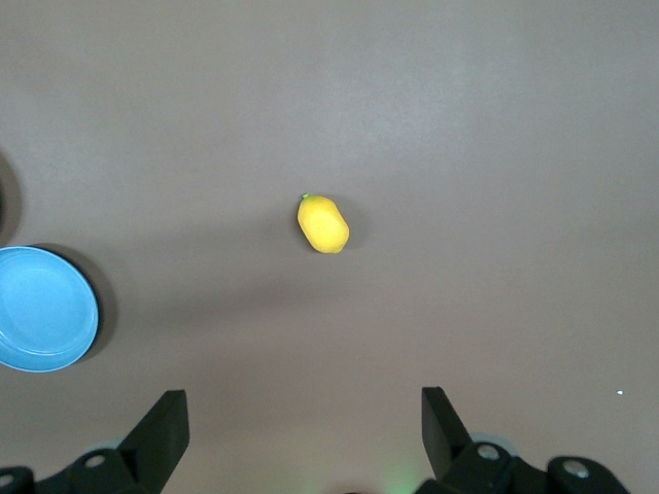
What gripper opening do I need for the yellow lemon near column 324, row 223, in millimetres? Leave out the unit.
58
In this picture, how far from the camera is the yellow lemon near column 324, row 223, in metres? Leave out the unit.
0.535
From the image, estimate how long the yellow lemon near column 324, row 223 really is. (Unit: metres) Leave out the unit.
0.094
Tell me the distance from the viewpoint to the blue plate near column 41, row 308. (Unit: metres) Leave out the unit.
0.605
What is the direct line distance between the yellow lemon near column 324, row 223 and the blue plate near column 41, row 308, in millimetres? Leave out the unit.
458
